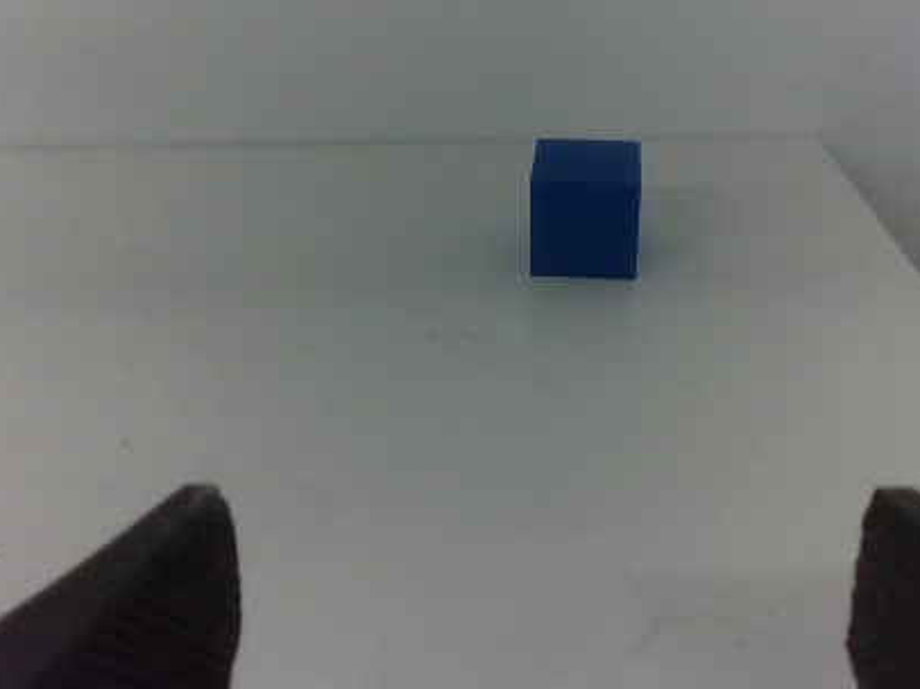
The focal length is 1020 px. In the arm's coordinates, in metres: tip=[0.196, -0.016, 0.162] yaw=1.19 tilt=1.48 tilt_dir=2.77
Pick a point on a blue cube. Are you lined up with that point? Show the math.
Blue cube: pixel (583, 168)
Going straight down, the gripper lands: below the picture
Offset right in the picture ≈ 0.031 m
Offset up in the picture ≈ 0.359 m
Picture right, in the arm's axes = (cos(yaw), sin(yaw)) = (cos(1.19), sin(1.19)) = (0.372, 0.928)
Picture up, in the arm's axes = (-sin(yaw), cos(yaw)) = (-0.928, 0.372)
Move = offset right × picture right + offset up × picture up = 0.031 × (0.372, 0.928) + 0.359 × (-0.928, 0.372) = (-0.322, 0.162) m
New position = tip + move = (0.196, -0.016) + (-0.322, 0.162) = (-0.126, 0.146) m
Distance to move = √((-0.322)² + 0.162²) = 0.360 m
Lined up (within 0.02 m)? 0.360 ≥ 0.02, so no
